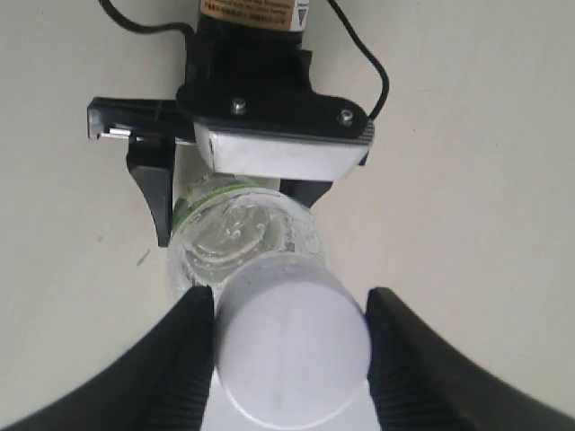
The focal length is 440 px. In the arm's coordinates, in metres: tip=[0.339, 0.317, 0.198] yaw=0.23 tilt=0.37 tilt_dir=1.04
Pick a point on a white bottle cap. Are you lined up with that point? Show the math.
White bottle cap: pixel (302, 337)
Going straight down, the gripper lands at: (205, 216)
Gap right in the picture: about -0.007 m (measured in the arm's xy plane; from this camera angle, the point appears right of the landing spot)
Gap up in the picture: about 0.008 m (measured in the arm's xy plane; from this camera angle, the point appears below the landing spot)
Picture right, in the arm's axes = (cos(yaw), sin(yaw)) = (cos(0.23), sin(0.23)) = (0.974, 0.228)
Picture up, in the arm's axes = (-sin(yaw), cos(yaw)) = (-0.228, 0.974)
Move = gap right * picture right + gap up * picture up = -0.007 * (0.974, 0.228) + 0.008 * (-0.228, 0.974) = (-0.009, 0.006) m
Goal = tip + move = (0.339, 0.317) + (-0.009, 0.006) = (0.330, 0.323) m
Length of the move = sqrt((-0.009)^2 + 0.006^2) = 0.011 m
Lined up (within 0.02 m)? 0.011 < 0.02, so yes
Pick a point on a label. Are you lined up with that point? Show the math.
Label: pixel (286, 15)
Going straight down, the gripper lands at: (205, 216)
Gap right in the picture: about 0.028 m
Gap up in the picture: about 0.116 m
Picture right, in the arm's axes = (cos(yaw), sin(yaw)) = (cos(0.23), sin(0.23)) = (0.974, 0.228)
Picture up, in the arm's axes = (-sin(yaw), cos(yaw)) = (-0.228, 0.974)
Move = gap right * picture right + gap up * picture up = 0.028 * (0.974, 0.228) + 0.116 * (-0.228, 0.974) = (0.001, 0.119) m
Goal = tip + move = (0.339, 0.317) + (0.001, 0.119) = (0.340, 0.436) m
Length of the move = sqrt(0.001^2 + 0.119^2) = 0.119 m
Lined up (within 0.02 m)? 0.119 >= 0.02, so no
